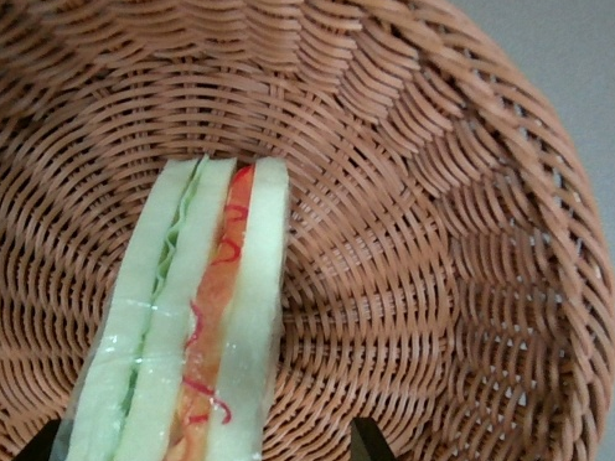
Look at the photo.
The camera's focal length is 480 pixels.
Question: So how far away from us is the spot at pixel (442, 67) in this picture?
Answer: 0.144 m

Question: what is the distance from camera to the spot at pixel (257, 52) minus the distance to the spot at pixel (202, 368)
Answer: 0.040 m

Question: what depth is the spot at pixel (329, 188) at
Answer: 0.193 m

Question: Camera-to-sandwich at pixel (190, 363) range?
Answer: 0.131 m

